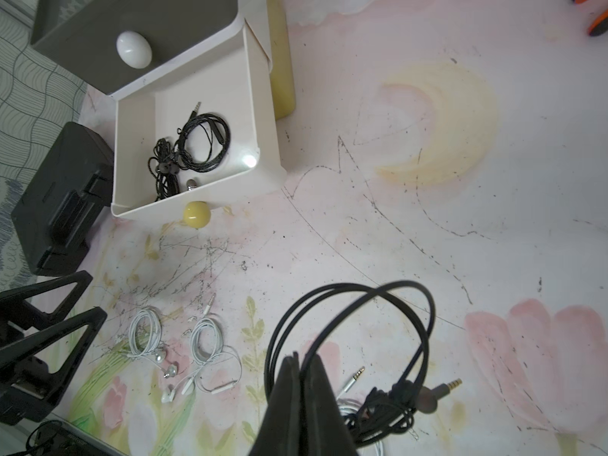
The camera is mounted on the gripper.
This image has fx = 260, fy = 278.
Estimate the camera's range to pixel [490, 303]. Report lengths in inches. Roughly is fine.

10

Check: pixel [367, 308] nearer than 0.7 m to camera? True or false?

true

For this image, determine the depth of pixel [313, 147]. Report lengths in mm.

355

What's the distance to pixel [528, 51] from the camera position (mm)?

279

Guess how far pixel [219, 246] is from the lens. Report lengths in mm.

382

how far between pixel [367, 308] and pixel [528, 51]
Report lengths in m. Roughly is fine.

0.31

